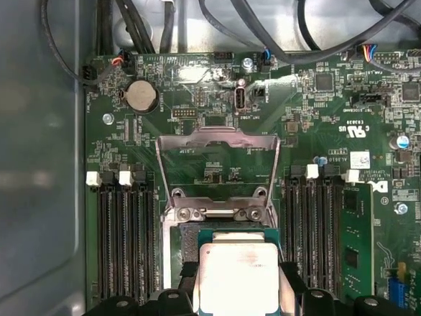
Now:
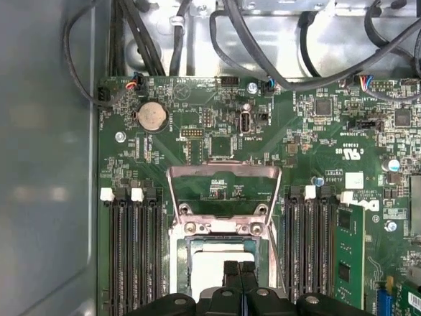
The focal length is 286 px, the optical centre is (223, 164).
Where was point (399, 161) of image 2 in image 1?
[409, 138]
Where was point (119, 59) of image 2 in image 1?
[107, 39]
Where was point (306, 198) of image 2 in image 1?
[308, 178]
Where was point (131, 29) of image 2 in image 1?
[119, 6]
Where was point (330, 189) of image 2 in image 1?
[334, 169]
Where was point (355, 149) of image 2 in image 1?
[360, 126]
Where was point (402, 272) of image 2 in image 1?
[415, 258]
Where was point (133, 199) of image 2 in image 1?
[121, 182]
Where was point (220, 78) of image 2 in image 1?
[213, 54]
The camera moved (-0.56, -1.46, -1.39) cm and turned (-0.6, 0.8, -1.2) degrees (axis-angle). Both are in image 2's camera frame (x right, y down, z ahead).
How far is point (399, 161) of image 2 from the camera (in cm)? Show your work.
In image 1: (409, 138)
Lens distortion: small
Without the rotation = (409, 138) rotated by (0.6, -0.8, 1.2) degrees = (404, 139)
Parallax in y = 139 - 161 = -22 px
Pixels from centre = 139 - 164 = -25 px
Depth = (focal length × move down - pixels from centre × move ahead) / parallax = (286 × (-1.46) - (-25) × (-1.39)) / (-22) = (-417.56 - 34.75) / (-22) = -452.31 / (-22) = 20.6 cm
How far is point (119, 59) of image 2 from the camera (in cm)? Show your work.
In image 1: (107, 39)
Lens distortion: small
Without the rotation = (107, 39) rotated by (0.6, -0.8, 1.2) degrees = (104, 32)
Parallax in y = 32 - 59 = -27 px
Pixels from centre = 32 - 164 = -132 px
Depth = (focal length × move down - pixels from centre × move ahead) / parallax = (286 × (-1.46) - (-132) × (-1.39)) / (-27) = (-417.56 - 183.48) / (-27) = -601.04 / (-27) = 22.3 cm
